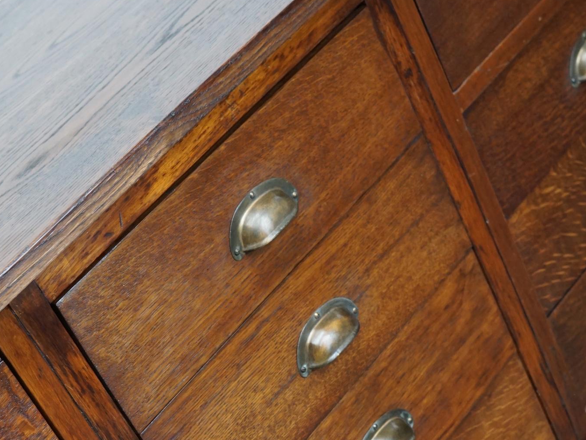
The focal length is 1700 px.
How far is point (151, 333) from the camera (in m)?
1.635
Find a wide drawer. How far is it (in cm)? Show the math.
Position in the image: (192, 224)
Edges: (100, 371), (387, 60)
Size in pixels = sqrt((387 - 100)^2 + (371 - 60)^2) = 423 px
Actual size: about 42.0 cm
Distance from the camera = focal length * actual size / size in pixels = 1700 * 42.0 / 423 = 168.8 cm
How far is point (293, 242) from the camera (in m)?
1.751
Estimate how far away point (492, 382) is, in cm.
206.1
